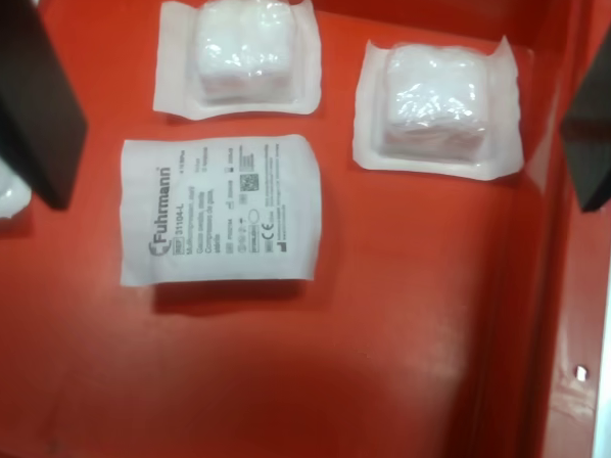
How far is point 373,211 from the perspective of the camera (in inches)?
11.74

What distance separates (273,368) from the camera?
27.4cm

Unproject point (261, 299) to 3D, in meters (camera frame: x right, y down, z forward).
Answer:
(-0.020, 0.032, 0.285)

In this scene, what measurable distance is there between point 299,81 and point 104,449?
0.193 meters

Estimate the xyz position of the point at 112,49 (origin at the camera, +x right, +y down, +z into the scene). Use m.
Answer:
(-0.105, -0.098, 0.339)

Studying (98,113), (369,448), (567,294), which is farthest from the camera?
(98,113)

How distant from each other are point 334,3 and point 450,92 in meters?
0.092

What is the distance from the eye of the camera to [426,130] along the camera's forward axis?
28.7 centimetres

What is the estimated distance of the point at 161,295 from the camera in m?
0.288

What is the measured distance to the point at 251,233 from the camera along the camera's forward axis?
0.265m

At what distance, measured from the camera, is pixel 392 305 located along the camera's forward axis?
0.924 ft

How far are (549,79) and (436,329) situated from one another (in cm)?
12.2

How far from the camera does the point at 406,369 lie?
10.68 inches

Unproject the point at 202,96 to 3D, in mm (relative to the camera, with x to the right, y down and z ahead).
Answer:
(-52, -67, 315)

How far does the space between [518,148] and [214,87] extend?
15.0 centimetres

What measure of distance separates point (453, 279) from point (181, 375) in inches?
5.06

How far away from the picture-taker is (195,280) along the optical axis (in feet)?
0.855

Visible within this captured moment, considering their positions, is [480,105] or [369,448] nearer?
[369,448]

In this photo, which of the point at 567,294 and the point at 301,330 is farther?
the point at 301,330

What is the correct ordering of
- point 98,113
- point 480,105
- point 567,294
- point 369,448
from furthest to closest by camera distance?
point 98,113 > point 480,105 > point 369,448 > point 567,294

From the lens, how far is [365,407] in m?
0.267

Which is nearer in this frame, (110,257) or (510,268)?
(510,268)
